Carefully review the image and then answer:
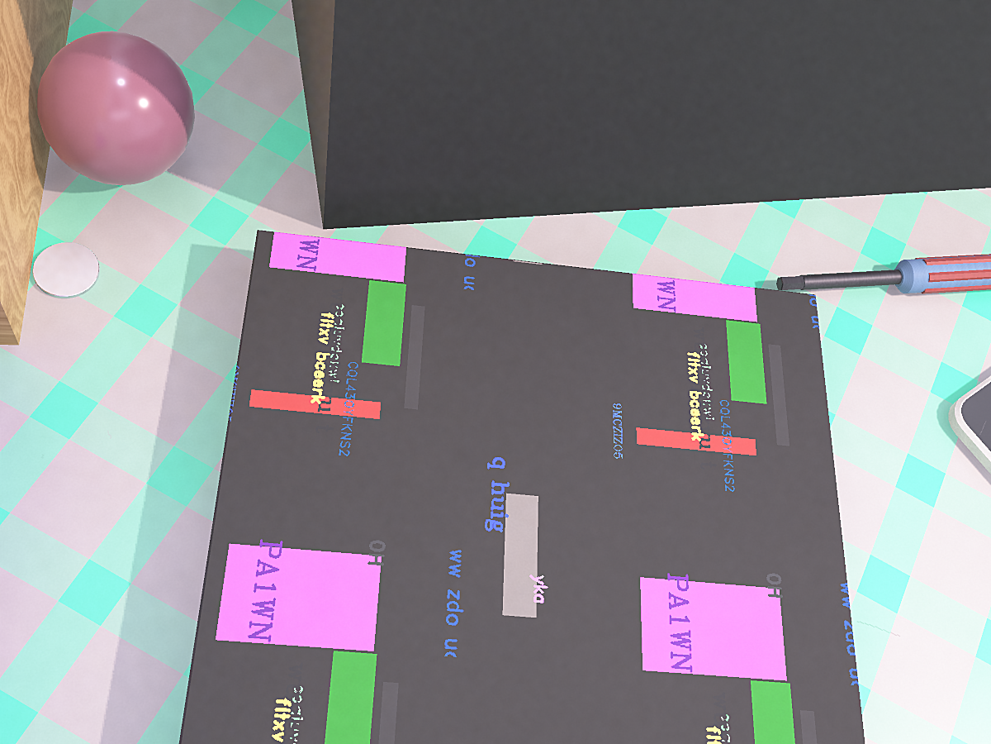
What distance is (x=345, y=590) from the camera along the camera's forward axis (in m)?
0.372

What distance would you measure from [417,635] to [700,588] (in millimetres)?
98

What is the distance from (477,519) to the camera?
0.390 m

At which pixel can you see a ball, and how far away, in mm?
[116, 107], 412 mm

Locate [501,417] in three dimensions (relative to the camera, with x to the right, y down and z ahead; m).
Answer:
(0.002, 0.016, 0.409)

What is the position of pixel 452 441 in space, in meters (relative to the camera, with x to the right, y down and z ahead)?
(-0.015, 0.024, 0.402)

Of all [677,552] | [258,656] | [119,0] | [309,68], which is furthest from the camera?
[119,0]

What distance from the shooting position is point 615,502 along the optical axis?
1.317ft

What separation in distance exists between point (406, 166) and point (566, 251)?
80mm

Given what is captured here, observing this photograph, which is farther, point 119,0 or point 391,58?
point 119,0

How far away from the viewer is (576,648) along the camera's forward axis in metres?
0.376

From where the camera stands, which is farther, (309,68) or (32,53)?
(309,68)

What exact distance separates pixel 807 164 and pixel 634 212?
0.244ft

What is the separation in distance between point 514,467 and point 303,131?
0.588ft

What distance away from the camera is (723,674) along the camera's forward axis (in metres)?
0.380

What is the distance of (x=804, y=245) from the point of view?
499 mm

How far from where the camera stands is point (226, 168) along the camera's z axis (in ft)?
1.539

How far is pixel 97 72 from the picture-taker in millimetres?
412
